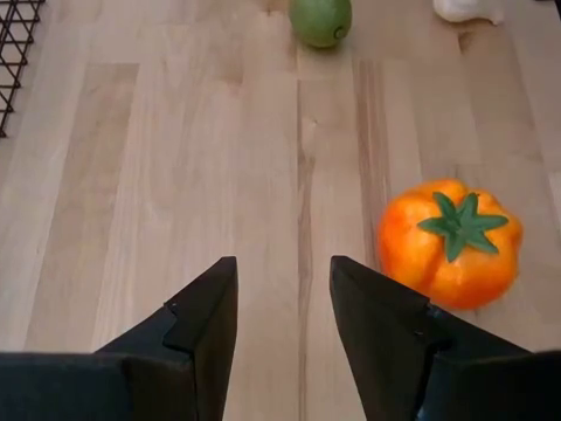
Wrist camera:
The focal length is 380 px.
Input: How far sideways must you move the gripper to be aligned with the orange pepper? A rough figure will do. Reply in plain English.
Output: Best guess: 100 millimetres right.
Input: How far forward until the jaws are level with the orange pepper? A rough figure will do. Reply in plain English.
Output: 95 millimetres ahead.
